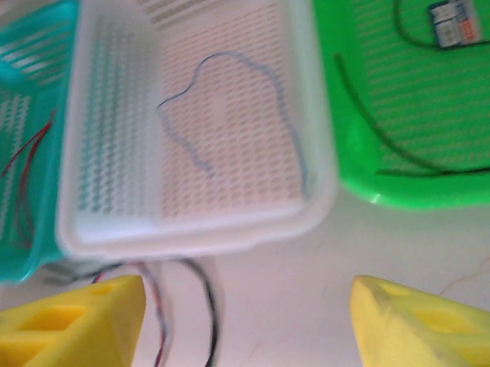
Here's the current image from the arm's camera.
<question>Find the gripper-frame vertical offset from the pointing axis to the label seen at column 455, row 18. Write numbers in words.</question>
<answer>Up eighty-five millimetres.</answer>
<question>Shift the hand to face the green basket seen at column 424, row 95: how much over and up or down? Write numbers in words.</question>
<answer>Right one hundred sixty-seven millimetres and up twenty millimetres.</answer>
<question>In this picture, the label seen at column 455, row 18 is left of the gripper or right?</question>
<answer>Right.</answer>
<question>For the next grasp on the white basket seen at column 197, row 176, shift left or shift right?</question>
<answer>Left.</answer>
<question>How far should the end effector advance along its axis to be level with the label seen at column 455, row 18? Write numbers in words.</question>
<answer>Two hundred fifty-seven millimetres.</answer>
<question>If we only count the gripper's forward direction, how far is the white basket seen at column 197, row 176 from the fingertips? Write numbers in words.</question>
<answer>Two hundred fifty-five millimetres.</answer>
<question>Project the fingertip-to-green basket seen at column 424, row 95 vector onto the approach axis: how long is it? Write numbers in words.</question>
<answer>Two hundred twenty-one millimetres.</answer>
